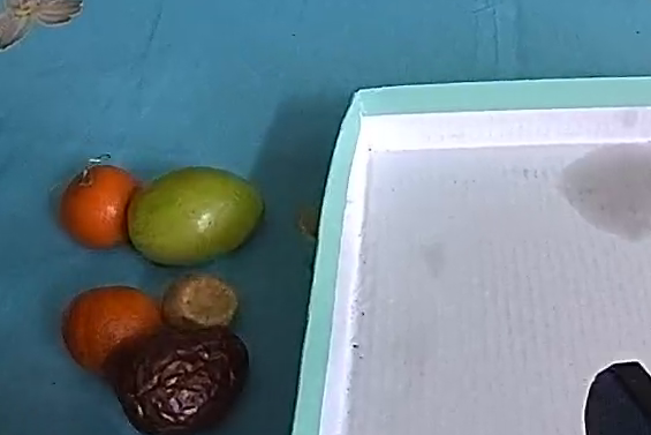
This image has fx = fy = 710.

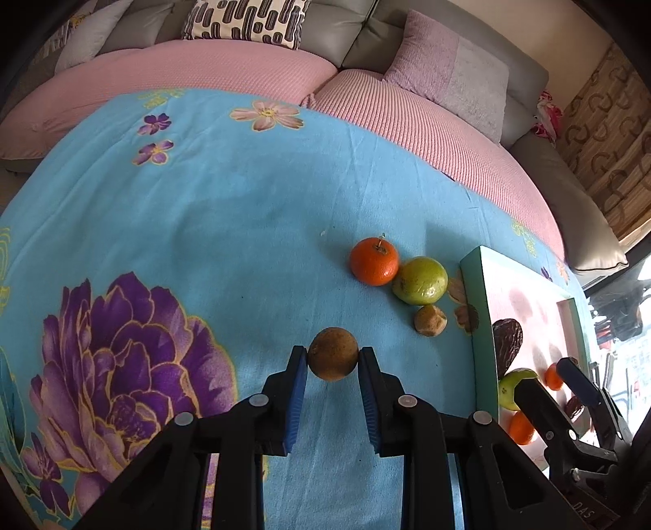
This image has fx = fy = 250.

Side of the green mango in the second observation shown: right.
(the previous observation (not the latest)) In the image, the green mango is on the left.
